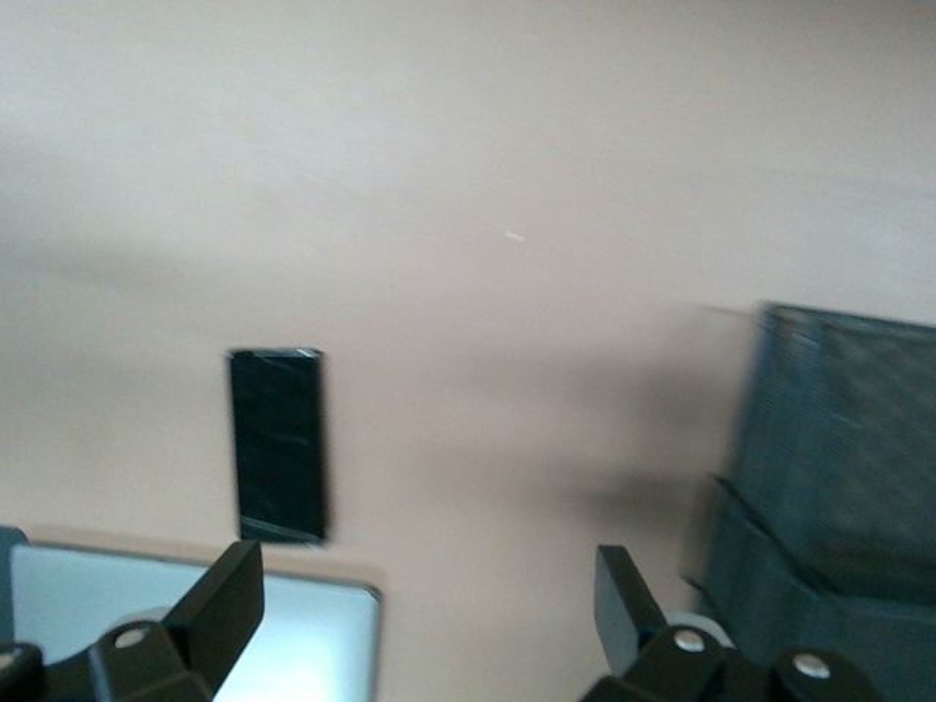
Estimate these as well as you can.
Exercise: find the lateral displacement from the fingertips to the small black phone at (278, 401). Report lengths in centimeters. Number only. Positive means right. -13.5
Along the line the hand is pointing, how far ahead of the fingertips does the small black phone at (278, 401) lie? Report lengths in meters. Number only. 0.274
